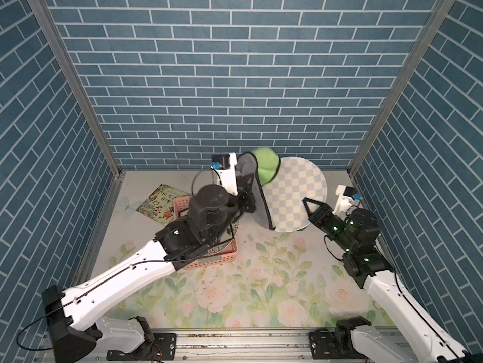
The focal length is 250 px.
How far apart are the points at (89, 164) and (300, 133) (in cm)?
91.5
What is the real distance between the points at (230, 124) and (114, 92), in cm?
47.3
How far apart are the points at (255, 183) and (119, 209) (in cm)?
72.4
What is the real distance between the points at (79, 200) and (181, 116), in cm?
52.4
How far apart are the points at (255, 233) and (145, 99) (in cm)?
69.3
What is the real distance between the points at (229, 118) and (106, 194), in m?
0.686
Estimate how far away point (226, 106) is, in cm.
100.6
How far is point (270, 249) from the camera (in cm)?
96.3
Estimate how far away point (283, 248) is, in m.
0.963
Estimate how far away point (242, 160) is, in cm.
59.9
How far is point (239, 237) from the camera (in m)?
1.001
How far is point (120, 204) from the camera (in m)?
1.101
